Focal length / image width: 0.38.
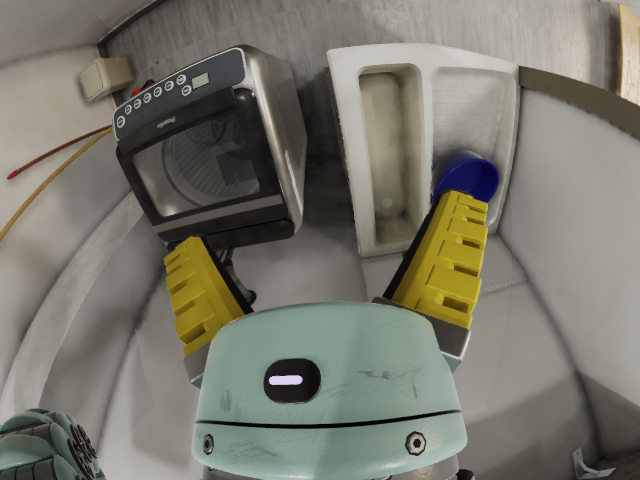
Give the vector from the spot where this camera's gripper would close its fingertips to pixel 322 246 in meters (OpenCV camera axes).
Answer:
(0.008, 0.024, 0.665)

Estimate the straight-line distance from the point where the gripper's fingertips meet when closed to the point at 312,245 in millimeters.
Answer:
679

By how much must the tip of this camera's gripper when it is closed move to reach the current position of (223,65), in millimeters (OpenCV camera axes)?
(-202, -361, 275)

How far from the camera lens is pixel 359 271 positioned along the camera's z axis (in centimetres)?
67.3

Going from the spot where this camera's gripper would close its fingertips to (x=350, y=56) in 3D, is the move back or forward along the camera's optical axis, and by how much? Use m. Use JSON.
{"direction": "forward", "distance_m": 0.247}

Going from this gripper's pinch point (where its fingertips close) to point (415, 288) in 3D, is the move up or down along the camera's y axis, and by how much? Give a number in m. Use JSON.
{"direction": "down", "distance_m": 0.016}

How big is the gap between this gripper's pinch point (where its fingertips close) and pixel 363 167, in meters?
0.44

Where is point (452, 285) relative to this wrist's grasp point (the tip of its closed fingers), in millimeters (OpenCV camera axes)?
(37, 15, -57)

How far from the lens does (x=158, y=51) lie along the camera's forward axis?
86.4 cm

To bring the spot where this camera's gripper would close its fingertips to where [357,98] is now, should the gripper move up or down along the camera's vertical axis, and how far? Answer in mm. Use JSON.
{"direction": "up", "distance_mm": 274}

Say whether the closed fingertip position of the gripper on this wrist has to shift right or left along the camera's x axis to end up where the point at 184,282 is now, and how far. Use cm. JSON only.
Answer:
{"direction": "left", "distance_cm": 5.4}

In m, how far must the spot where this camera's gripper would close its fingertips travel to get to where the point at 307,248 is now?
0.67

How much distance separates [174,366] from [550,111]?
1.10m

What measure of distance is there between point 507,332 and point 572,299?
181 mm

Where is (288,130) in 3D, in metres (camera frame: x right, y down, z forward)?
(-0.090, -0.313, 0.649)

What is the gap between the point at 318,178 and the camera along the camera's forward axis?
1.17m

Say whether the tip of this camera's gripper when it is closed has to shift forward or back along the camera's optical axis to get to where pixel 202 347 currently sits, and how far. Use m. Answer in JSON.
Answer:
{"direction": "back", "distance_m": 0.059}

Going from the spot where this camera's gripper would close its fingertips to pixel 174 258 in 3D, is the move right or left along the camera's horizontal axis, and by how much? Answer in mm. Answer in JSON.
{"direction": "left", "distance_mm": 68}

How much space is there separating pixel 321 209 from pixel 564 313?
2.869ft

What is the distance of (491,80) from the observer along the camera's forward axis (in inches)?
15.27
